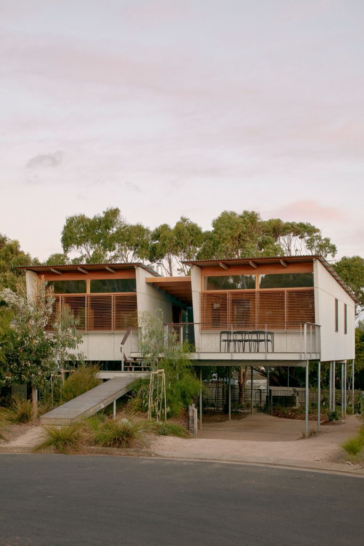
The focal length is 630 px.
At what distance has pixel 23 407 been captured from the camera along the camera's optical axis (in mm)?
16969

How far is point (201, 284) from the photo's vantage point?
22859 millimetres

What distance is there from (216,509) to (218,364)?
44.5 feet

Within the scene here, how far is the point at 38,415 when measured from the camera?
1748 cm

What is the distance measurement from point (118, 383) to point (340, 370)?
63.5 ft

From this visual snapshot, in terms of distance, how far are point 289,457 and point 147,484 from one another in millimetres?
4185

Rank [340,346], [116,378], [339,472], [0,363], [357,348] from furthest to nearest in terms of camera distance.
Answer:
1. [357,348]
2. [340,346]
3. [116,378]
4. [0,363]
5. [339,472]

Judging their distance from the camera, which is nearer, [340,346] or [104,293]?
[104,293]

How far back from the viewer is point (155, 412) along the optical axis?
59.0 ft

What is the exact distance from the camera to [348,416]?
28.2m

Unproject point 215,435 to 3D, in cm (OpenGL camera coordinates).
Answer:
(106, -521, -2008)

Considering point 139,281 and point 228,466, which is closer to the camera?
point 228,466

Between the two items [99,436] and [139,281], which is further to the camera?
[139,281]

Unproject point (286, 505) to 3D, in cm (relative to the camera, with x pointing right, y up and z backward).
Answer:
(139, -308, -831)

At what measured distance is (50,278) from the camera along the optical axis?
78.9 feet

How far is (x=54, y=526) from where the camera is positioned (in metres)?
7.08

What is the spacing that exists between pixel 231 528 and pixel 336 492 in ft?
9.11

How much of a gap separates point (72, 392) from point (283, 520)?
1285cm

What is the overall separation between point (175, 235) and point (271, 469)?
34.7 metres

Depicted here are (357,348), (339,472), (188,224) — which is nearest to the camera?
(339,472)

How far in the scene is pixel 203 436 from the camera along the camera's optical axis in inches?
765

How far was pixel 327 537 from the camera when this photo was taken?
682 cm

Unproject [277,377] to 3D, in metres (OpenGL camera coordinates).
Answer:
(5.85, -6.35, -38.22)
